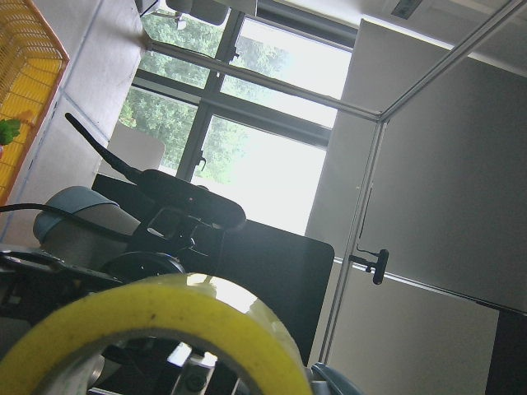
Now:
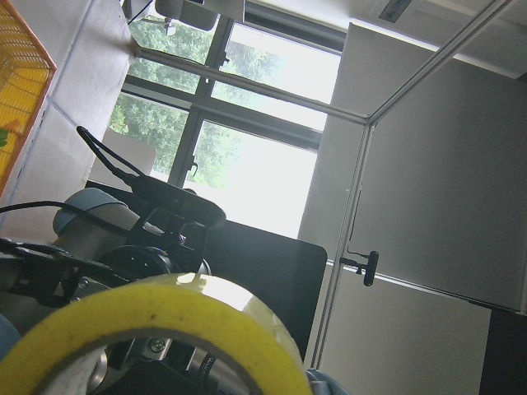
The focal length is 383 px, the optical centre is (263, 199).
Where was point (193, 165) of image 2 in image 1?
[202, 160]
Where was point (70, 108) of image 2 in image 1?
[81, 100]
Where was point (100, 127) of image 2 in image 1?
[110, 120]
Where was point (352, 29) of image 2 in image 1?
[363, 25]
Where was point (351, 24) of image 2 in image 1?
[362, 20]
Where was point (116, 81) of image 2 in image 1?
[127, 73]
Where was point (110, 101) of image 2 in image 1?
[121, 94]
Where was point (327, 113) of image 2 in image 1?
[337, 108]
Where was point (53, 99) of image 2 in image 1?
[65, 90]
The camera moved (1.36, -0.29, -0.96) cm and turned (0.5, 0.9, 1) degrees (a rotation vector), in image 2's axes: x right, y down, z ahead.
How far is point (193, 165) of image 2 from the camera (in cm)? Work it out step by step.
Same point in image 1: (202, 160)
Lens distortion: small
Corrected for the turn = (202, 160) rotated by (-0.5, -0.9, -1) degrees = (195, 164)
Parallax in x = 195 − 193 = 2 px, too small to triangulate
Depth by eye ≈ 282.8 cm
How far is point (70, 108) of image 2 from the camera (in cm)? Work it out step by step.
Same point in image 1: (81, 100)
Lens distortion: small
Corrected for the turn = (81, 100) rotated by (-0.5, -0.9, -1) degrees = (72, 106)
Parallax in x = 72 − 70 = 2 px, too small to triangulate
Depth by eye ≈ 104.8 cm
